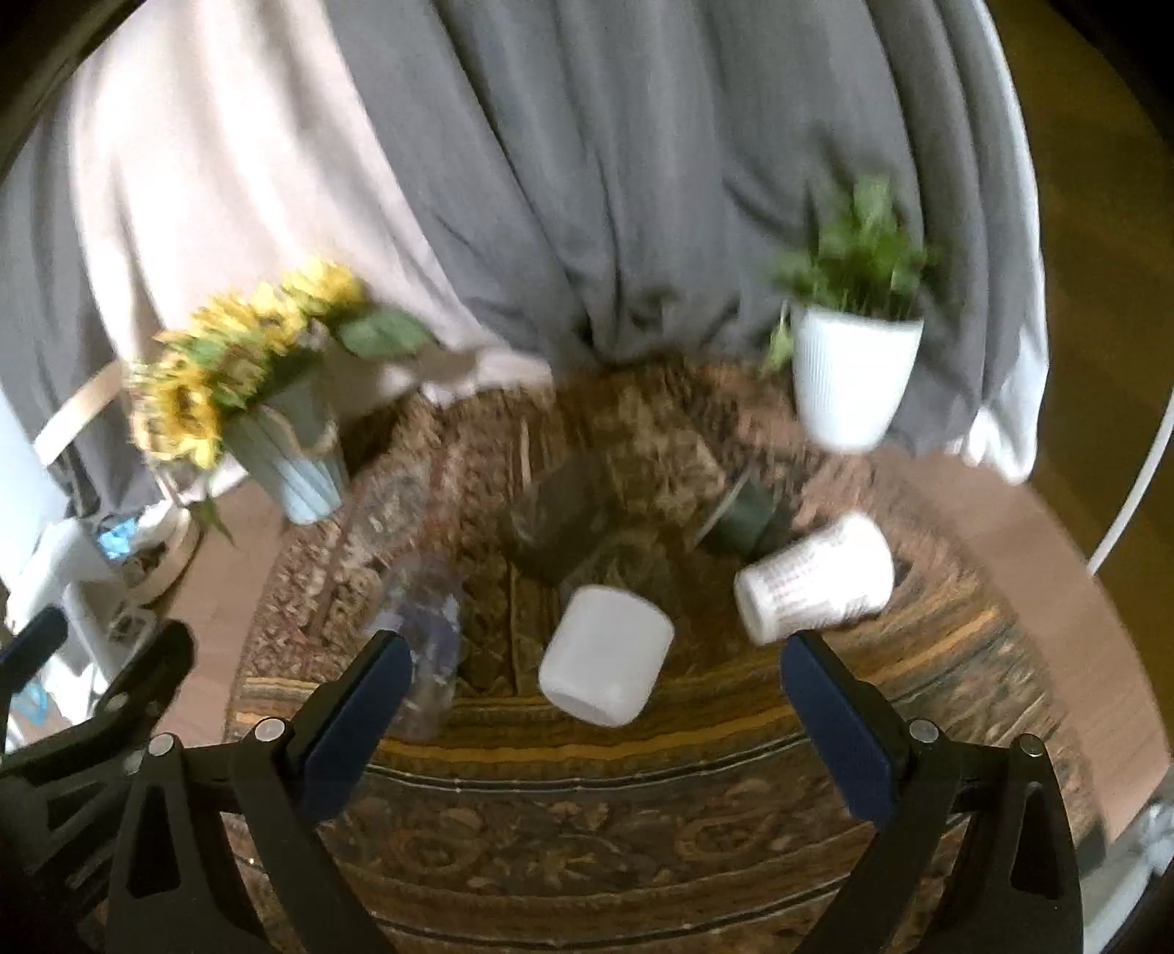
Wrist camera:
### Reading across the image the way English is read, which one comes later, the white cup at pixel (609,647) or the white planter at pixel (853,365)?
the white planter

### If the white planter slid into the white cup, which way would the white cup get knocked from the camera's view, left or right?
left

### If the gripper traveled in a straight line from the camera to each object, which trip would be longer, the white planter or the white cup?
the white planter

